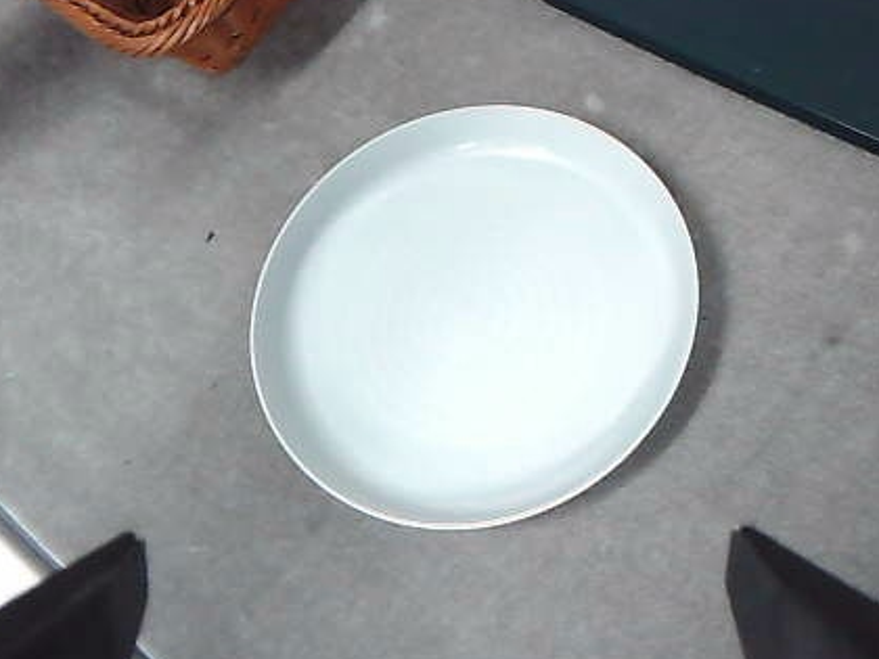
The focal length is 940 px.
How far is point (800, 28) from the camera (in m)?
0.40
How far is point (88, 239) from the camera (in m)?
0.47
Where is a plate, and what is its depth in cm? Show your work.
Position in the image: (474, 312)
Opposite edges: (267, 421), (681, 214)
Size in pixels = √((681 − 267)² + (421 − 214)²) = 463 px
Actual size ≈ 18.6 cm
Distance from the camera = focal length × actual size ÷ size in pixels = 940 × 18.6 ÷ 463 = 37.8 cm
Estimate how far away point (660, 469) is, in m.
0.35
